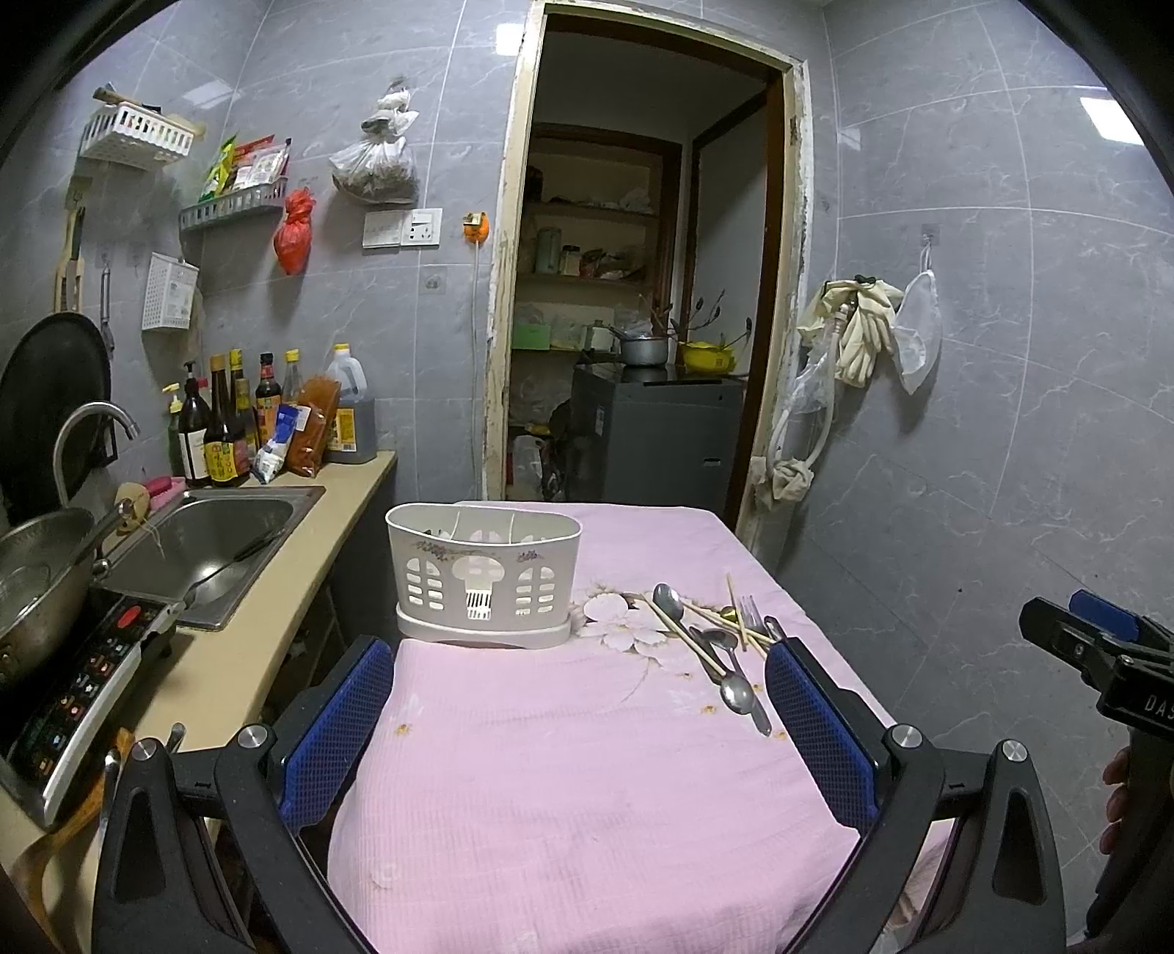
Q1. To get the white perforated utensil holder near column 478, row 574 to the doorway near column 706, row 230, which way does it have to go in the frame: down or up?
A1. up

Q2. Would a person carrying the white perforated utensil holder near column 478, row 574 over to the doorway have to move it toward the right or the left side of the photo?
A2. right

Q3. Is the white perforated utensil holder near column 478, row 574 too wide to fit between the fingers when they open to 8 cm?
A3. Yes.

Q4. Does moving the white perforated utensil holder near column 478, row 574 to where the doorway is mean moving it farther from the camera or closer to the camera?
A4. farther

